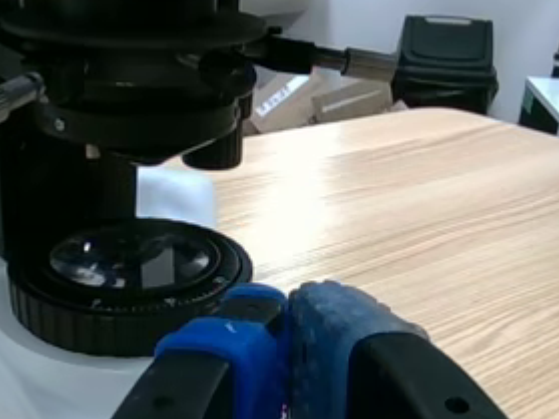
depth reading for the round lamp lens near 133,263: 203 millimetres
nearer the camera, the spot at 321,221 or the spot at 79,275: The spot at 79,275
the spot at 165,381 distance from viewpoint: 96 millimetres
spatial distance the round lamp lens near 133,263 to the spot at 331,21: 2127 millimetres
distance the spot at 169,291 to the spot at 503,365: 197 millimetres
